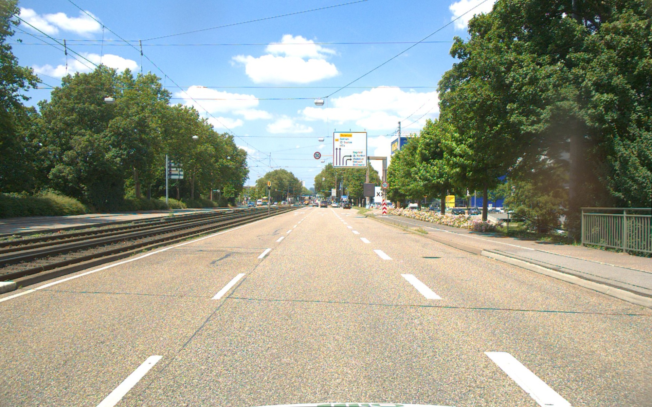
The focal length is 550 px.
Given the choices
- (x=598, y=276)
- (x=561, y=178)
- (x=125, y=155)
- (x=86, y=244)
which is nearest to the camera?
(x=598, y=276)

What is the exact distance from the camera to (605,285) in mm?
9451

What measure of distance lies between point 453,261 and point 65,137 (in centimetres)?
4842

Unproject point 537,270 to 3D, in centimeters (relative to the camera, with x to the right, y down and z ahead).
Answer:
(440, 143, 1173)

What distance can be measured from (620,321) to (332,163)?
161 ft

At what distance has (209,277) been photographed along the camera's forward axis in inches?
397

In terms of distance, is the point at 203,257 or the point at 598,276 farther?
the point at 203,257

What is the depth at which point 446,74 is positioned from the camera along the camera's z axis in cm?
2454

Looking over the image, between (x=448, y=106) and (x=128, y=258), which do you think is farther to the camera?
(x=448, y=106)

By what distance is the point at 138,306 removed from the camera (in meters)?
7.23

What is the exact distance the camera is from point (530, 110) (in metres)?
18.2

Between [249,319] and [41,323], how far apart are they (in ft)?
7.70

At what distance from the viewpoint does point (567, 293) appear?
8.76 metres

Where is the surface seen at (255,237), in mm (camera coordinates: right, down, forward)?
(-2855, 1342, 20536)

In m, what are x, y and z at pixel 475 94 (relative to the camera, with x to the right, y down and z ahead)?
(5.52, -3.87, 20.97)

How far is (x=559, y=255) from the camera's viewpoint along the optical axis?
531 inches

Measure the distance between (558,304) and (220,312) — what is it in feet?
15.6

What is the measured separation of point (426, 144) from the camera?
1691 inches

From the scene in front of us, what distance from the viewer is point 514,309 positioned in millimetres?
7472

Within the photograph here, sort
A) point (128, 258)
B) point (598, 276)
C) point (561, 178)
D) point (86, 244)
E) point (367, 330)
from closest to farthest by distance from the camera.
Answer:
1. point (367, 330)
2. point (598, 276)
3. point (128, 258)
4. point (86, 244)
5. point (561, 178)

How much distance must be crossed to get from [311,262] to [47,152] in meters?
47.3

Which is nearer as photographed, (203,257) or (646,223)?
(203,257)

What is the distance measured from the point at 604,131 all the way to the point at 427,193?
3731 centimetres
